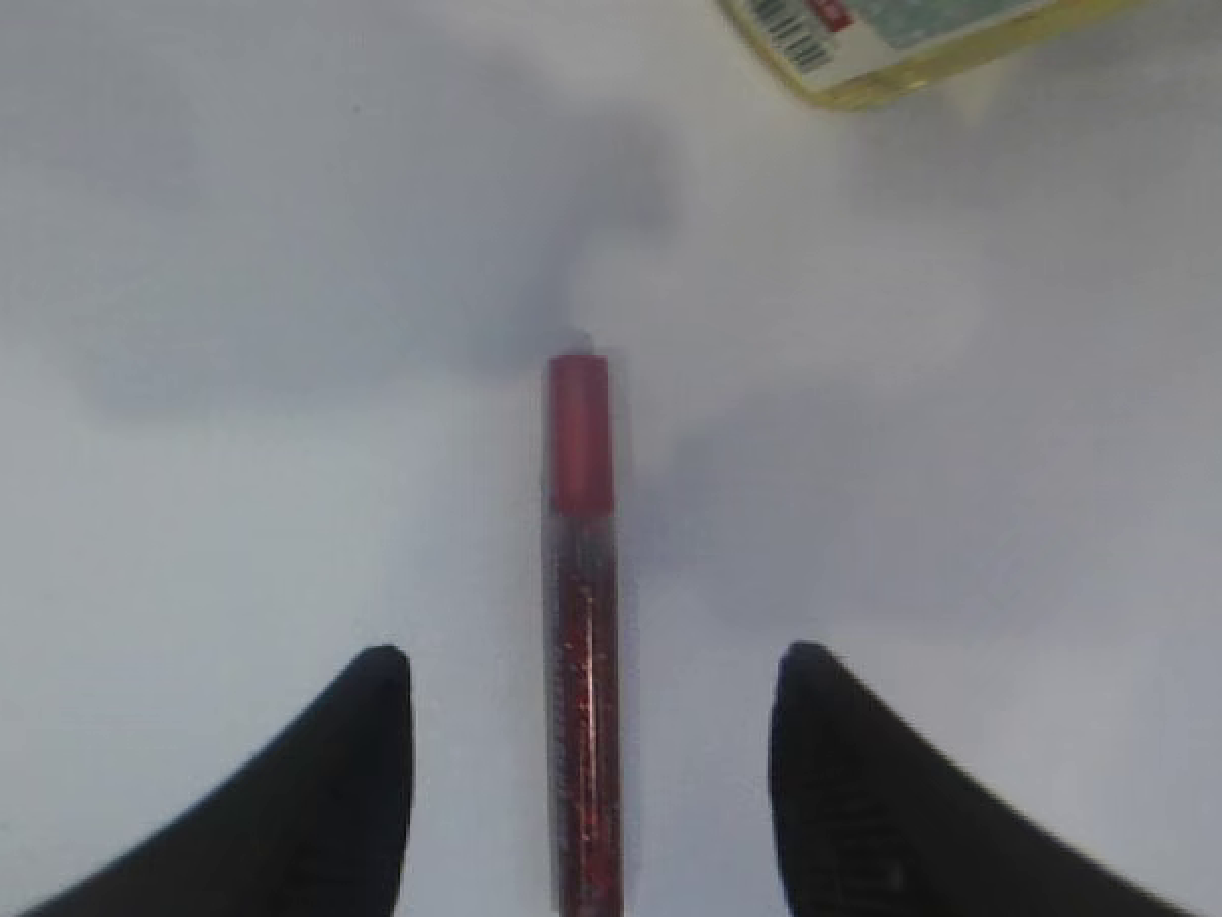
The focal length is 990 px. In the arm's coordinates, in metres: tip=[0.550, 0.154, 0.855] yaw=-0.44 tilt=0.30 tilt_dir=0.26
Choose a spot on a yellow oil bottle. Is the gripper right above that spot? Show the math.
Yellow oil bottle: at (899, 31)
Going straight down, the gripper lands at: (487, 528)
Offset right in the picture ≈ 0.069 m
Offset up in the picture ≈ 0.095 m
Picture right, in the arm's axes = (cos(yaw), sin(yaw)) = (cos(-0.44), sin(-0.44)) = (0.905, -0.426)
Picture up, in the arm's axes = (-sin(yaw), cos(yaw)) = (0.426, 0.905)
Move = offset right * picture right + offset up * picture up = 0.069 * (0.905, -0.426) + 0.095 * (0.426, 0.905) = (0.103, 0.057) m
Goal = tip + move = (0.550, 0.154) + (0.103, 0.057) = (0.653, 0.211) m
Distance to move = sqrt(0.103^2 + 0.057^2) = 0.118 m
Lined up (within 0.02 m)? 0.118 >= 0.02, so no
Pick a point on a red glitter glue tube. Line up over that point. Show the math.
Red glitter glue tube: at (580, 647)
Going straight down, the gripper lands at: (487, 528)
Offset right in the picture ≈ 0.017 m
Offset up in the picture ≈ -0.022 m
Picture right, in the arm's axes = (cos(yaw), sin(yaw)) = (cos(-0.44), sin(-0.44)) = (0.905, -0.426)
Picture up, in the arm's axes = (-sin(yaw), cos(yaw)) = (0.426, 0.905)
Move = offset right * picture right + offset up * picture up = 0.017 * (0.905, -0.426) + (-0.022) * (0.426, 0.905) = (0.006, -0.027) m
Goal = tip + move = (0.550, 0.154) + (0.006, -0.027) = (0.556, 0.127) m
Distance to move = sqrt(0.006^2 + (-0.027)^2) = 0.028 m
Lined up before the move (within 0.02 m)? 0.028 >= 0.02, so no
